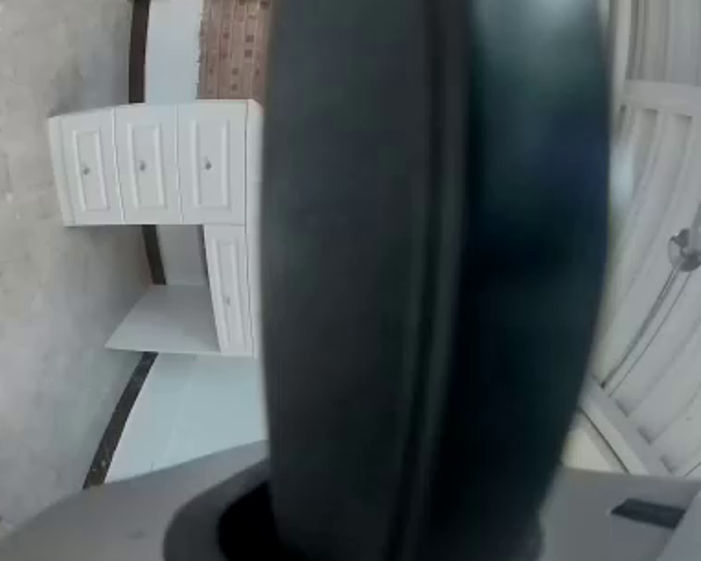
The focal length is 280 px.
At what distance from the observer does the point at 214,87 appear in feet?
3.543

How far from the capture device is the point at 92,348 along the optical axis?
922mm

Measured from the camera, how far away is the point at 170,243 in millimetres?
1362

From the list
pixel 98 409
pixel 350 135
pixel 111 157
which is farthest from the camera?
pixel 98 409

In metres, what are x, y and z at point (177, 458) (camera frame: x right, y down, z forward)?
(-0.779, 0.803, 0.991)

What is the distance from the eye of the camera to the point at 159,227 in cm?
131.1

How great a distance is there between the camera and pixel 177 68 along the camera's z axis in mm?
1008

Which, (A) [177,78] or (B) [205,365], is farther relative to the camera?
(B) [205,365]

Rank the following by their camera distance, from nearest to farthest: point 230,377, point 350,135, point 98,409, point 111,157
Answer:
1. point 350,135
2. point 111,157
3. point 98,409
4. point 230,377

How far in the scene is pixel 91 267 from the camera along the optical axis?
0.911 m

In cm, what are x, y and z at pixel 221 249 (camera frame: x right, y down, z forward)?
(-43.1, -10.7, 87.8)

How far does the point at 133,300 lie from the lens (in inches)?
49.07

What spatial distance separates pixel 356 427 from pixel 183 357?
1785 millimetres

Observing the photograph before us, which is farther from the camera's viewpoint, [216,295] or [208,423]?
[208,423]

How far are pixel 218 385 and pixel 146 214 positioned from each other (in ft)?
3.234

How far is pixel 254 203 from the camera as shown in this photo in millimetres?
828

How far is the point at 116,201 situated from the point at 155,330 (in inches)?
26.23

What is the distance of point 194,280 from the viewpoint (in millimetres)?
1486

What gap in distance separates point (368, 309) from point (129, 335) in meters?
1.491

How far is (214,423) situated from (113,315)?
722 millimetres

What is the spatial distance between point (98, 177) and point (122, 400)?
1.102 m

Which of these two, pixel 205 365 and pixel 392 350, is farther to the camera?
pixel 205 365

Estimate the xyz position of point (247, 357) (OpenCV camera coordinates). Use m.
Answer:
(-0.606, 0.454, 1.536)
